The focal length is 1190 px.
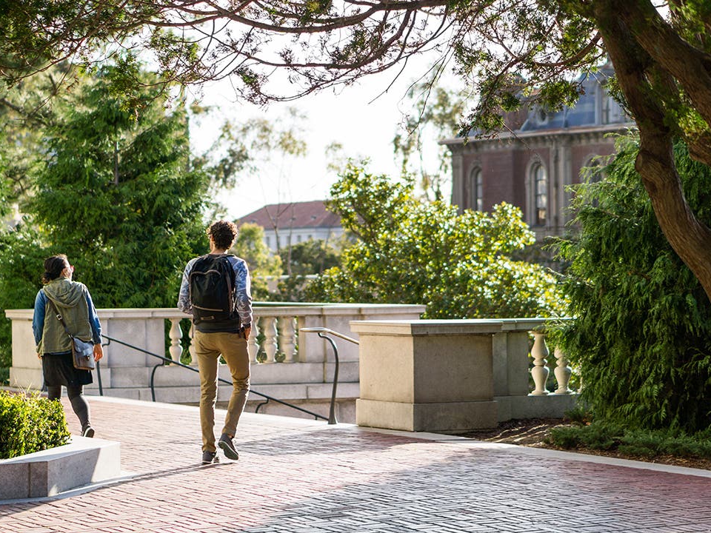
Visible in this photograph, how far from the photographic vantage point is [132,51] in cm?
1071

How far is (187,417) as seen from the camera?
13.1 m

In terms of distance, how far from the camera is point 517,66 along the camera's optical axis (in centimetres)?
1147

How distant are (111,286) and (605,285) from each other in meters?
13.8

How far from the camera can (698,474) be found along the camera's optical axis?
9360 mm

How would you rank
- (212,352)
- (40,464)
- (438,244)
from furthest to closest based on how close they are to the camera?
(438,244)
(212,352)
(40,464)

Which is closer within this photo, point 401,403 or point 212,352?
point 212,352

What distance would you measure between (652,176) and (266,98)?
3.62 m

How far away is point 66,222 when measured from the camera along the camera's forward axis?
23938 millimetres

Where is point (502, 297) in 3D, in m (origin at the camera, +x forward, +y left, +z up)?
(24.09, -2.97, -0.64)

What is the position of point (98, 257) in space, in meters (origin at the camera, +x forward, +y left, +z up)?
(23.52, 5.12, 0.18)

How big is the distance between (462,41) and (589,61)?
1.22 meters

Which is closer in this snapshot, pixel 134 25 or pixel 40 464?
pixel 40 464

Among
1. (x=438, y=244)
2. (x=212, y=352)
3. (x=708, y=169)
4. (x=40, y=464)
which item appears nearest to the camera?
(x=40, y=464)

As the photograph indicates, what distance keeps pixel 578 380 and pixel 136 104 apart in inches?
248

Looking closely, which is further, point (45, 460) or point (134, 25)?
point (134, 25)

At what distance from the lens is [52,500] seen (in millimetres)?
7771

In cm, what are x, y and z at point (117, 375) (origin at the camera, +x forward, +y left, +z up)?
(1658, 335, -154)

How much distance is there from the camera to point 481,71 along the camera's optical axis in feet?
37.4

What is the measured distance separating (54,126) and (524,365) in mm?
14913

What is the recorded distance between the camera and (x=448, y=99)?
5627 cm

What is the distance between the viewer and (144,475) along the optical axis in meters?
8.90

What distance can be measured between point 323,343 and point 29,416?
9.38 metres
